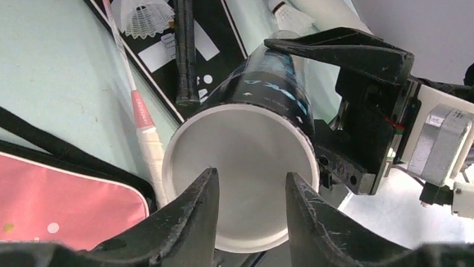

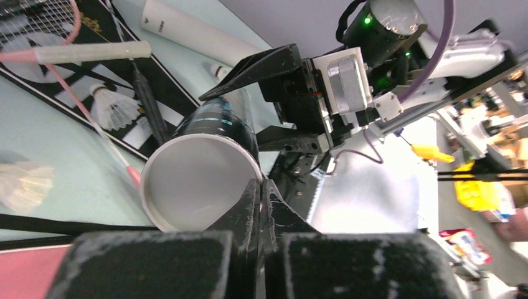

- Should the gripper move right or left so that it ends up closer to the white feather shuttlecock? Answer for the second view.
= left
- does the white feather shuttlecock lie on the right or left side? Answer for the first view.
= left
